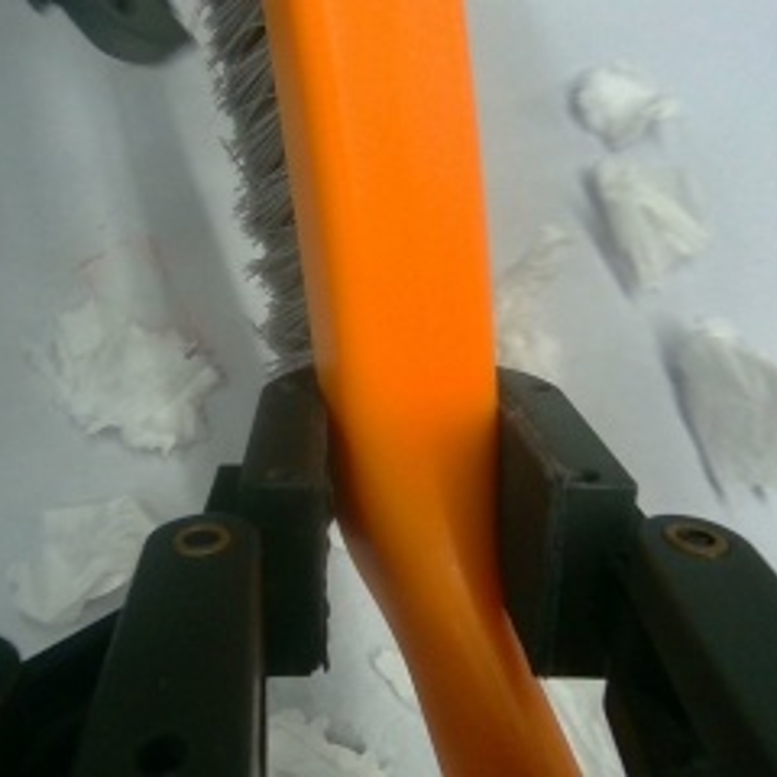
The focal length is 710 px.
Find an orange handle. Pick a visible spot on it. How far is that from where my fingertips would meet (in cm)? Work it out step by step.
Where the fingertips would meet: at (397, 442), depth ≈ 11.2 cm
Orange handle: at (370, 56), depth ≈ 8.3 cm
Ahead = object depth - fingertip depth = 8.3 - 11.2 = -2.9 cm
Right of the fingertips ≈ -0.5 cm
Down from the fingertips ≈ -4.8 cm
Total distance = sqrt(ahead^2 + right^2 + down^2) = sqrt((-2.9)^2 + (-0.5)^2 + (-4.8)^2) = 5.6 cm
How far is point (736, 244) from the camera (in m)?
0.224
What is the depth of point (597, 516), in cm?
7.5
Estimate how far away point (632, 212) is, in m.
0.223
